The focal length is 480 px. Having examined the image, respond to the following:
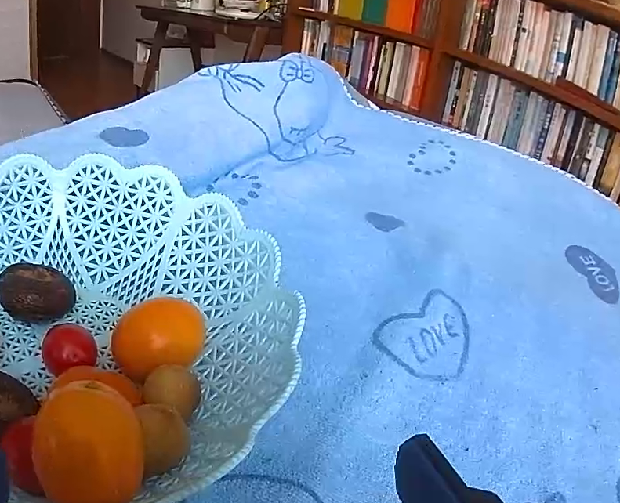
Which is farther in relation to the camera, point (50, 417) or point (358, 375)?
point (358, 375)

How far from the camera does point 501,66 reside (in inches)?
49.98

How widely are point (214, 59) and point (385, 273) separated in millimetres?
2997

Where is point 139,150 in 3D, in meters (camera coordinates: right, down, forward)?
(-0.114, -0.071, 0.313)

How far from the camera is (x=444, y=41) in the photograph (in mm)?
1379

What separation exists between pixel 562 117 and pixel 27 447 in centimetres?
139.4

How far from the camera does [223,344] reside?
22.2cm

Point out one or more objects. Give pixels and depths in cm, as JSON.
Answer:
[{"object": "largest orange", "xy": [88, 457], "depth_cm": 11.4}, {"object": "blue towel", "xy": [481, 376], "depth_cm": 26.1}, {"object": "pale green lattice fruit basket", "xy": [121, 195], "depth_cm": 26.2}]

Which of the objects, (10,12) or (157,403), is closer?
(157,403)

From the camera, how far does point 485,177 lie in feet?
1.610

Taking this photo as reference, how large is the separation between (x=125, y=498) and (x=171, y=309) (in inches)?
3.81

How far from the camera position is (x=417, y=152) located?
51.0cm

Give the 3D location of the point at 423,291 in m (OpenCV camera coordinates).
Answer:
(0.075, 0.025, 0.311)

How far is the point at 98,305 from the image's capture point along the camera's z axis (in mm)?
238

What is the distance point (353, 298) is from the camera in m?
0.290

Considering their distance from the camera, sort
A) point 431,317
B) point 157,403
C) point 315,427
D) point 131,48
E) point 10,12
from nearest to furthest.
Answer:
point 157,403
point 315,427
point 431,317
point 10,12
point 131,48

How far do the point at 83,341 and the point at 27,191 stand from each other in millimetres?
111

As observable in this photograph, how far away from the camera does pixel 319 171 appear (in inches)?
16.86
